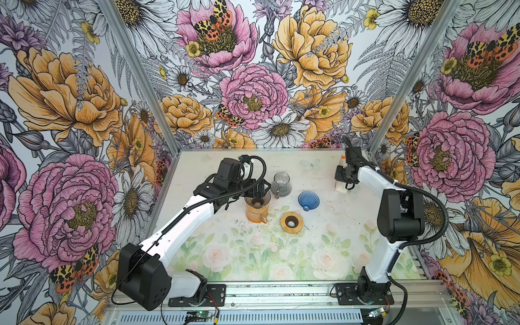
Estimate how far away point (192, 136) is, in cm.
120.7
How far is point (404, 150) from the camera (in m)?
1.00
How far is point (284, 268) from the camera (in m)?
0.82
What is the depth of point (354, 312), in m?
0.72
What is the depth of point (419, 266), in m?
0.84
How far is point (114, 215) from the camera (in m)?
0.77
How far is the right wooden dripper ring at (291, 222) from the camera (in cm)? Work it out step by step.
Actual size ≈ 10.0 cm
Edge pixels: (283, 214), (299, 230)
Size in the image = √((299 - 283)² + (230 - 214)²) = 23 px
Focal length ≈ 210 px
Distance from the camera = focal length × actual size / size in the image = 210 × 10.0 / 23 = 91.3 cm
